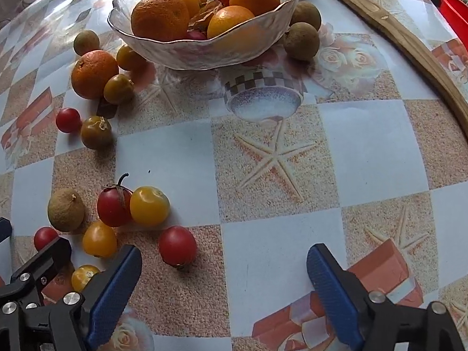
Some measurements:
Query: Would a ruler show the red cherry tomato near (177, 244) as wider than 0.0092 metres?
Result: yep
Query: Find the distance between the red cherry tomato near (177, 244) and the camera. [m]
Result: roughly 0.114 metres
